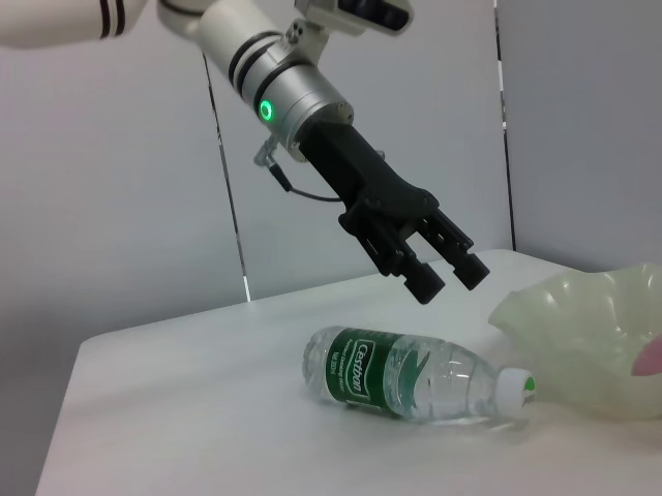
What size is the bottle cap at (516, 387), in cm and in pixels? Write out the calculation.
Physical size ≈ 3.3 cm
Edge pixels: (511, 418), (519, 369)
Apparent size = √((519 − 511)² + (418 − 369)²) = 50 px
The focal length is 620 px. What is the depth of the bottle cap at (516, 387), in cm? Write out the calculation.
Distance from the camera = focal length × physical size ÷ apparent size = 620 × 3.3 ÷ 50 = 40.9 cm
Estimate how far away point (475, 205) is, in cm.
92.7
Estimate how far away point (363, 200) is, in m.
0.403
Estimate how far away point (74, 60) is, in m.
0.758
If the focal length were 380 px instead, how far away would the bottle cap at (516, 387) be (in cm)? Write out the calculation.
Distance from the camera = focal length × physical size ÷ apparent size = 380 × 3.3 ÷ 50 = 25.1 cm
